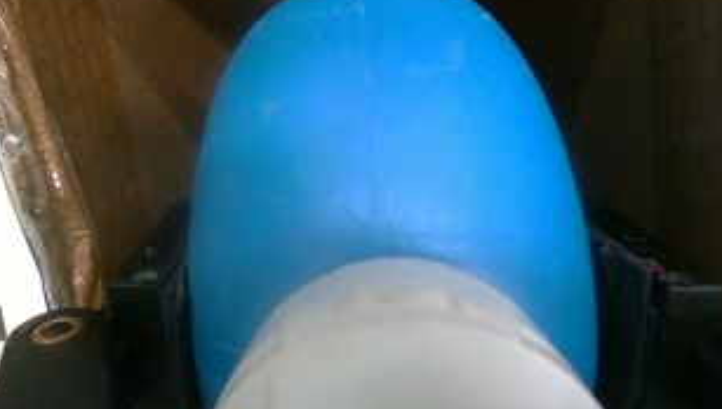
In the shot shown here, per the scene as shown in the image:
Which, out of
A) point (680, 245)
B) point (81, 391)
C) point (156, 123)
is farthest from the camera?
point (156, 123)

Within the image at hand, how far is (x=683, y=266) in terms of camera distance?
0.070 meters

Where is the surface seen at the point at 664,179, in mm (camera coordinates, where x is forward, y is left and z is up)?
(83, -48, 4)

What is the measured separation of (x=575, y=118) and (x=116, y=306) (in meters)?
0.108

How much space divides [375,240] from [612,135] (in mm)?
67

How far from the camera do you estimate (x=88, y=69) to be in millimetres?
79

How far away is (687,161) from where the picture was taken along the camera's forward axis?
8.1 cm

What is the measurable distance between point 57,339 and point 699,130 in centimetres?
9.2

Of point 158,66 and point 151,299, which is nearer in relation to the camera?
point 151,299

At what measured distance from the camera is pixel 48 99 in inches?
2.68

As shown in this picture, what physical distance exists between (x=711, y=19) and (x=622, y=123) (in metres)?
0.032

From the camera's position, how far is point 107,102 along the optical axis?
8.4 cm

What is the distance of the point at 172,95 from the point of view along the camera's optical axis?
11.1 centimetres

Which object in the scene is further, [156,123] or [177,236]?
[156,123]

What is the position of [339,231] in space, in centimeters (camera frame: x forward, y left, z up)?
(6.6, 0.3, -0.3)

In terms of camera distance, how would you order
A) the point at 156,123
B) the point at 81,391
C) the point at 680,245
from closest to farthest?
the point at 81,391 < the point at 680,245 < the point at 156,123

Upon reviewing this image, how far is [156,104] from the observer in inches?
4.00

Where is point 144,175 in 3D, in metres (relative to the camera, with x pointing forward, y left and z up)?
(0.081, 0.035, 0.005)

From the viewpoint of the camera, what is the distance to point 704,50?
73 mm

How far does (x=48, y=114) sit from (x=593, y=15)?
0.103 m

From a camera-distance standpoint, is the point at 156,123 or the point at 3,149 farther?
the point at 156,123

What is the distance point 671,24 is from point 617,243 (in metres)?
0.035

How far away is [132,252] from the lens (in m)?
0.074
